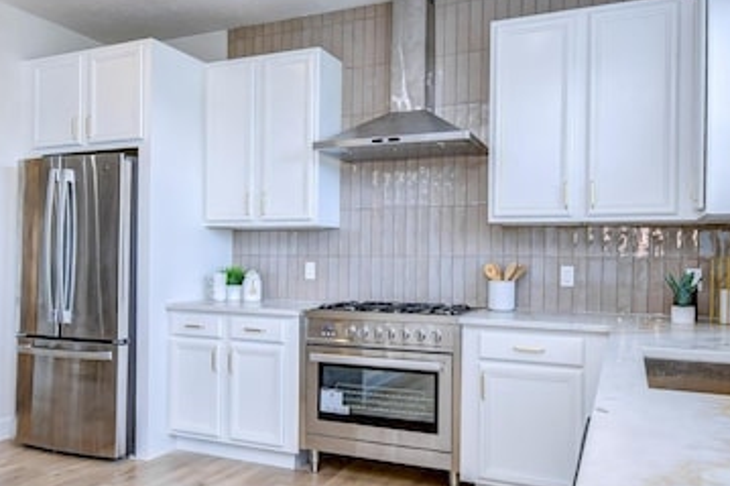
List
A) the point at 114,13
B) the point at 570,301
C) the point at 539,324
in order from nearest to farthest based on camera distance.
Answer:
the point at 539,324
the point at 570,301
the point at 114,13

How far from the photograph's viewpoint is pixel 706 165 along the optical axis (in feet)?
7.82

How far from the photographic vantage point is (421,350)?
2.94 metres

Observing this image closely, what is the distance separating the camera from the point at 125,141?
3.48m

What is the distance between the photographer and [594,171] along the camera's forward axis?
285 cm

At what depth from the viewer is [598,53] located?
112 inches

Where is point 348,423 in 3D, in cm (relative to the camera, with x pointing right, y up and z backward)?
(-8, -91, -312)

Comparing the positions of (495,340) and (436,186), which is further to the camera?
(436,186)

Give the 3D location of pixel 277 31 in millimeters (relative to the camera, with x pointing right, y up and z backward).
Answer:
(-564, 1370, -4009)

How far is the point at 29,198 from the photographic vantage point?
11.8 ft

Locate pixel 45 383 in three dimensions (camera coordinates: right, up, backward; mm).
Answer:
(-1803, -794, -3518)

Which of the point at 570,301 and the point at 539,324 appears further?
the point at 570,301

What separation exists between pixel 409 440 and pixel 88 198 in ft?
7.07

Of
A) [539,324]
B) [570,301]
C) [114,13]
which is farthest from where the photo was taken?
[114,13]

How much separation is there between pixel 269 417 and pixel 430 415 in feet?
2.87

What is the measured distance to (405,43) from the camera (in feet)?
11.2

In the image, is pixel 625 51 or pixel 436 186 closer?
pixel 625 51

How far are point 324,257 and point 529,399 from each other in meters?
1.59

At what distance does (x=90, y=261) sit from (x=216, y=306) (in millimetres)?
720

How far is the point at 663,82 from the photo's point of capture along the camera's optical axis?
2733mm

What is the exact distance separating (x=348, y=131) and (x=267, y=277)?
1137mm

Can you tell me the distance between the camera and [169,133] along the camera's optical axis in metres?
3.57

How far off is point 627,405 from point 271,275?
307 centimetres
